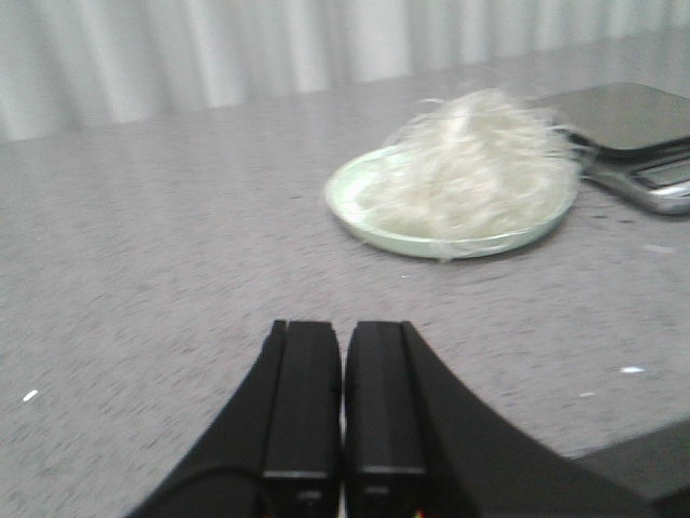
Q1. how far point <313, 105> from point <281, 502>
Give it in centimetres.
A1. About 68.3 cm apart.

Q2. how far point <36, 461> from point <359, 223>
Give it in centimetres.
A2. About 23.0 cm apart.

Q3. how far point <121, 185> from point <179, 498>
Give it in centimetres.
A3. About 52.6 cm apart.

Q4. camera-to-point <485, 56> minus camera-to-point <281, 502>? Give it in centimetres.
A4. Depth difference is 77.3 cm.

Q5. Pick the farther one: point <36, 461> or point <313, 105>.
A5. The more distant is point <313, 105>.

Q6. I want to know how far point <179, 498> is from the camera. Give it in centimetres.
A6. That's 6.3 cm.

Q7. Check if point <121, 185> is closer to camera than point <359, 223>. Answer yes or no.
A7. no

